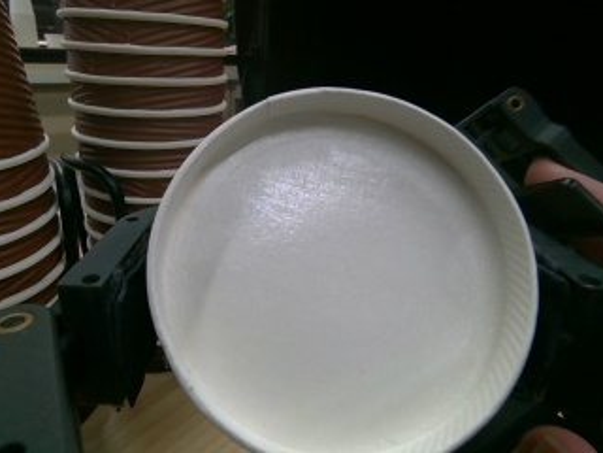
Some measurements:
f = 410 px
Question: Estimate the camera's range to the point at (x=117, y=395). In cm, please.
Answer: 7.7 cm

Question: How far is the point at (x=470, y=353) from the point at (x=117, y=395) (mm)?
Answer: 70 mm

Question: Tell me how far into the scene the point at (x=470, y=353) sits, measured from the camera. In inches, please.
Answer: 3.3 in

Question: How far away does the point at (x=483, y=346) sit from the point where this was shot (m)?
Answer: 0.084 m

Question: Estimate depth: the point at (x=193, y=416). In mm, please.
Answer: 224 mm

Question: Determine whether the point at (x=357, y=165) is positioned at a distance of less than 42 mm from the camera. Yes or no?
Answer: no

